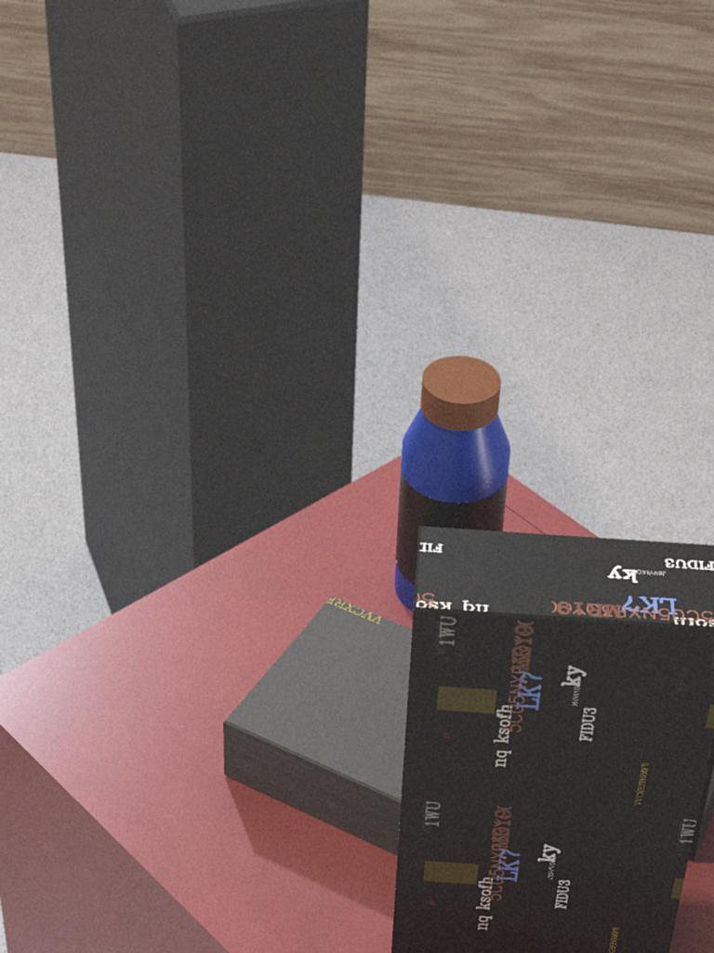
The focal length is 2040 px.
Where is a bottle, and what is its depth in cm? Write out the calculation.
Location: (451, 460)
Endpoints: (399, 480), (506, 488)
Span in pixels = sqrt((506 - 399)**2 + (488 - 480)**2) = 107 px
Actual span ~ 4.2 cm
Depth = focal length * actual span / span in pixels = 2040 * 4.2 / 107 = 80.1 cm
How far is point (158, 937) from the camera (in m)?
0.744
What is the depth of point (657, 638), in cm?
58.9
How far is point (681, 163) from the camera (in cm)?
322.6
